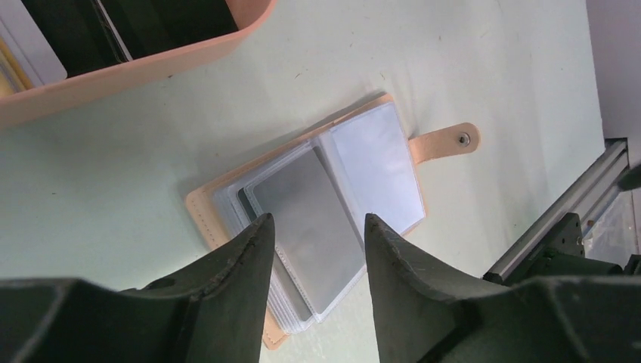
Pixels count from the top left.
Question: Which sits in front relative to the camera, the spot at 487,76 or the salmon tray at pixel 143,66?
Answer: The salmon tray at pixel 143,66.

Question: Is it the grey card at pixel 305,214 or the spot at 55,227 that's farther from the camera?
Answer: The grey card at pixel 305,214, I'd say.

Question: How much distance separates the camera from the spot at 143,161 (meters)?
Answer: Roughly 0.158 m from the viewpoint.

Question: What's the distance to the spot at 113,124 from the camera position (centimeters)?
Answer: Somewhere near 15.1 cm.

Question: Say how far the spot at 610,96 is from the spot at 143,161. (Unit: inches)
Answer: approx 25.3 in

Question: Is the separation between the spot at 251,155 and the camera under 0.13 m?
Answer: No

